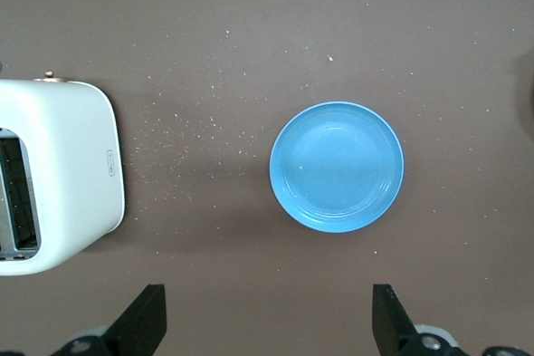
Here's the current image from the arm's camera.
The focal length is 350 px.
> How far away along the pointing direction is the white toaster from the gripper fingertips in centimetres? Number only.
23.0
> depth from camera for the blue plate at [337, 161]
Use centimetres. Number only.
53.4
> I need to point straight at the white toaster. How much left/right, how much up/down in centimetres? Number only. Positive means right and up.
[-25.1, 2.5]
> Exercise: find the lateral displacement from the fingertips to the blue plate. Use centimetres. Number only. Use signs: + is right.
7.7
